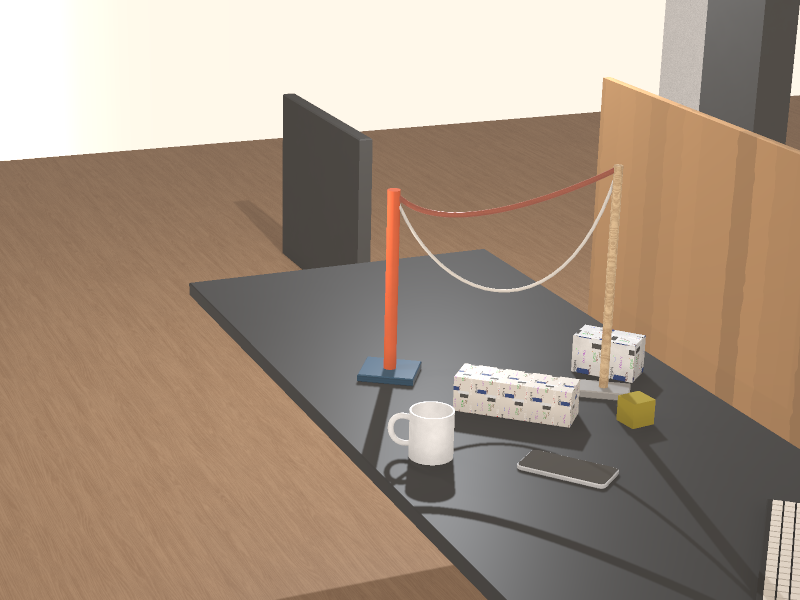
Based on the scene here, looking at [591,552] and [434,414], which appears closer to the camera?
[591,552]

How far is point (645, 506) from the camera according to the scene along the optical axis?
271.6 cm

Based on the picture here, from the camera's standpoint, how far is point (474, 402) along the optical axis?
3.046 metres

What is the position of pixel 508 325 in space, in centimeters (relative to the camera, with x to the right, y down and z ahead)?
(22.3, 5.2, 349.2)

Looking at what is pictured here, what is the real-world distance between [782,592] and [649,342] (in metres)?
1.534

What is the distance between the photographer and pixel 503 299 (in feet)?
11.954

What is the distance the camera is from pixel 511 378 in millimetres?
3039

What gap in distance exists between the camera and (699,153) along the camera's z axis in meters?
3.651

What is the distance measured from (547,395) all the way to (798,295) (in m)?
0.687

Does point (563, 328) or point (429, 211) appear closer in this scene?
point (429, 211)

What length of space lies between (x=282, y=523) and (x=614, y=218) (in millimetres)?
1383

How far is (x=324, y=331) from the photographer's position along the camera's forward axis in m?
3.432

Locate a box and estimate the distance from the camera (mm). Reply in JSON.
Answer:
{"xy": [516, 395], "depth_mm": 3016}

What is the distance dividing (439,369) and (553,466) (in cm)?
48.1

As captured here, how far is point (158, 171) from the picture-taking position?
7.003 metres

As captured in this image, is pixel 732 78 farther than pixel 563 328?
Yes

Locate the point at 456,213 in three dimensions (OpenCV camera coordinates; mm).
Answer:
(103, -157, 3089)

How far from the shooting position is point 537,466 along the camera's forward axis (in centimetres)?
282.9
